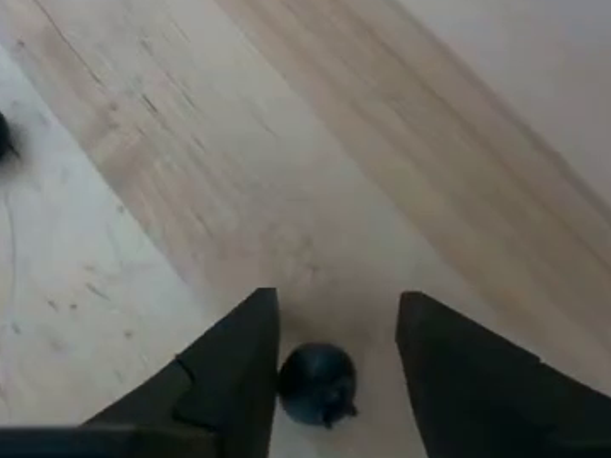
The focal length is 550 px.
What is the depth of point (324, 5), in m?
0.114
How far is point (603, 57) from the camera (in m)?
0.111
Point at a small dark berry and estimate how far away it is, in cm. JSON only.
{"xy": [317, 383], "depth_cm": 9.6}
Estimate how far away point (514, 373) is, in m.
0.071
